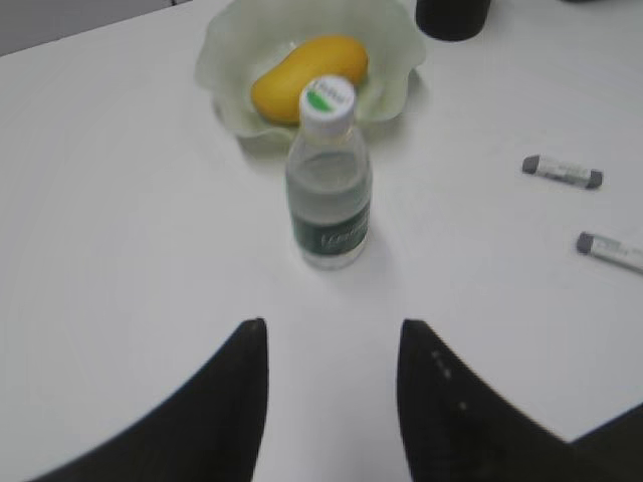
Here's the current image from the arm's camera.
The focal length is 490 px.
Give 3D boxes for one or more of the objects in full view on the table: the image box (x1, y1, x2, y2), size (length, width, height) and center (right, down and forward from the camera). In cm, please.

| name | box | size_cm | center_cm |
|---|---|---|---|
| clear plastic bottle | [286, 75, 373, 269] | [5.1, 4.4, 17.0] | [0.6, -2.8, 34.0] |

